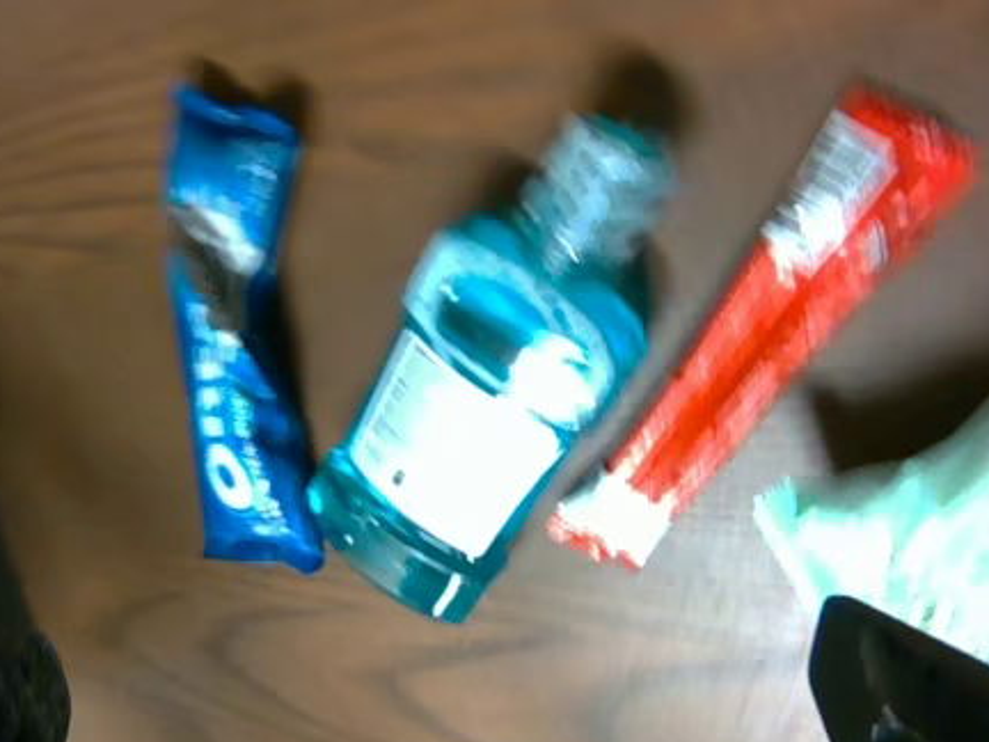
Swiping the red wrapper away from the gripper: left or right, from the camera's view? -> right
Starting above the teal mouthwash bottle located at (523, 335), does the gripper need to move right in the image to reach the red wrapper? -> yes
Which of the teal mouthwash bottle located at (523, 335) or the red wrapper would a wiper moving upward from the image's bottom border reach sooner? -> the teal mouthwash bottle
